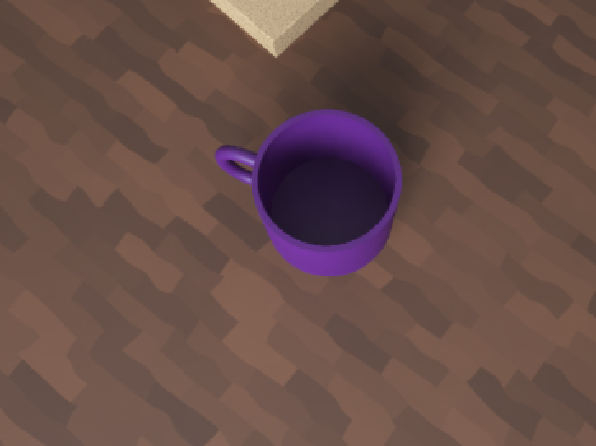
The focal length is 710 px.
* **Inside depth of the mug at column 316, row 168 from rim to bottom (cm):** 8.0 cm
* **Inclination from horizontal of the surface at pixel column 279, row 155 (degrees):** 90 degrees
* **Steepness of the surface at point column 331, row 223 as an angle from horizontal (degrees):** 0 degrees
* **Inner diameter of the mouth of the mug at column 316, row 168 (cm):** 9.0 cm
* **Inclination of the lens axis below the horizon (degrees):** 74 degrees
